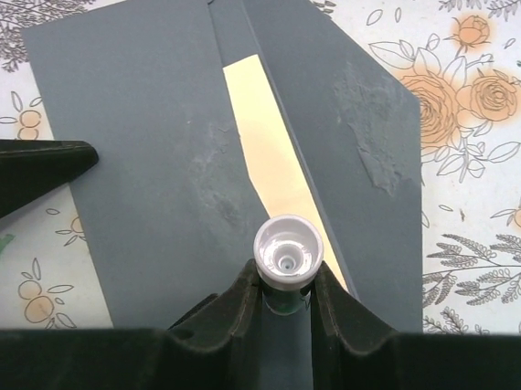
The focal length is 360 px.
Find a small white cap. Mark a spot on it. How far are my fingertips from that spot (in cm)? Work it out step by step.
Where the fingertips would meet: pixel (289, 269), depth ≈ 14.9 cm
Small white cap: pixel (287, 242), depth ≈ 10.2 cm
Ahead = object depth - fingertip depth = 10.2 - 14.9 = -4.7 cm
Right of the fingertips ≈ 0.0 cm
Down from the fingertips ≈ -1.4 cm
Total distance = √(ahead² + right² + down²) = √((-4.7)² + 0.0² + (-1.4)²) = 4.9 cm
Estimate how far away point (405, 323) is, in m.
0.170
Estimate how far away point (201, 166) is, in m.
0.174
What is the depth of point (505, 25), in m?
0.199
